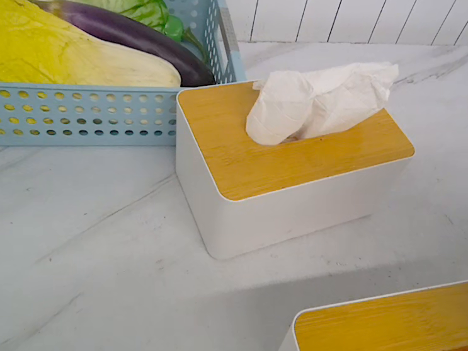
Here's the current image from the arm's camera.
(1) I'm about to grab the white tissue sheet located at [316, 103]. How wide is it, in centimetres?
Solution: Approx. 5.6 cm.
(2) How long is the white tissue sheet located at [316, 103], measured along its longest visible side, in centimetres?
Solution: Approx. 11.8 cm.
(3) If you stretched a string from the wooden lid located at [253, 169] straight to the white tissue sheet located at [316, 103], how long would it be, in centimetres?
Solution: Approx. 7.3 cm.
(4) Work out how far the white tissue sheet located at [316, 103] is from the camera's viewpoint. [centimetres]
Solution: Approx. 35.3 cm.
